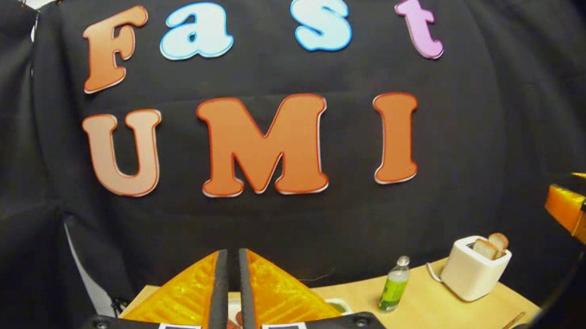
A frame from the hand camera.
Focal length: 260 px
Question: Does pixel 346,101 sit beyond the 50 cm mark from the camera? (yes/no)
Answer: yes

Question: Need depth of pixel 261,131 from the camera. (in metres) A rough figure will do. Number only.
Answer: 0.68

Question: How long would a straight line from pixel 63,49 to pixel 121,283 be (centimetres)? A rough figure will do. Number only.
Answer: 123

